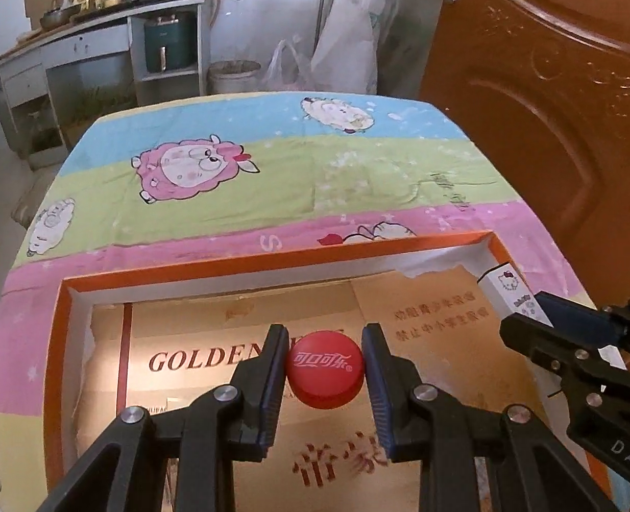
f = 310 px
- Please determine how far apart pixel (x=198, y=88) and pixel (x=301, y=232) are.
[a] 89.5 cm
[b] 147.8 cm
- b
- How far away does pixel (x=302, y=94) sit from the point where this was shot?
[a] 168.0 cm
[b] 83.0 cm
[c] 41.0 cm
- c
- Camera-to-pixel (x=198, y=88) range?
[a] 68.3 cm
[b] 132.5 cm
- b
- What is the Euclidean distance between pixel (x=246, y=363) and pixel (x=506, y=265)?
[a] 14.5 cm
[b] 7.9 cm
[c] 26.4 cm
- a
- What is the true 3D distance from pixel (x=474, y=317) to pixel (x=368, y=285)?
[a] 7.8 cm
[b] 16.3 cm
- a
